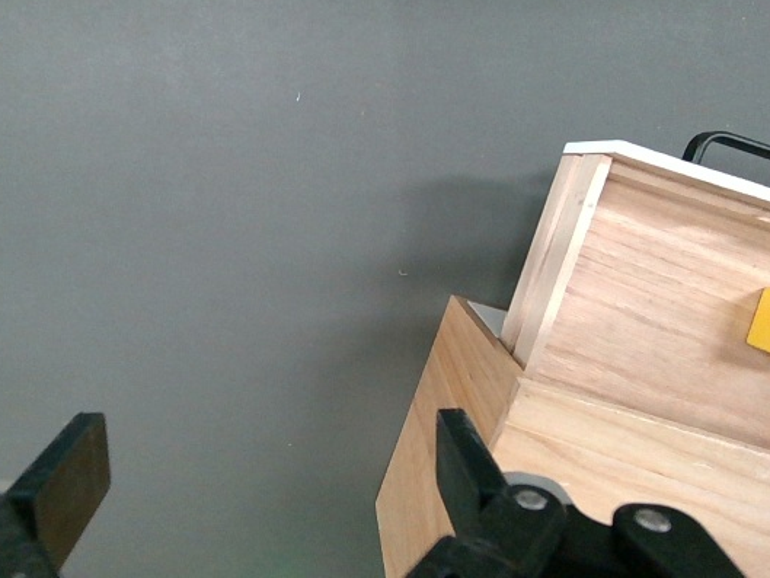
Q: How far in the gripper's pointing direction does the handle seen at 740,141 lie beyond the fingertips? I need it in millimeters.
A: 254 mm
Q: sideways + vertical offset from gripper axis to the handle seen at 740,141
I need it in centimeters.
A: 32.3 cm right / 10.8 cm up
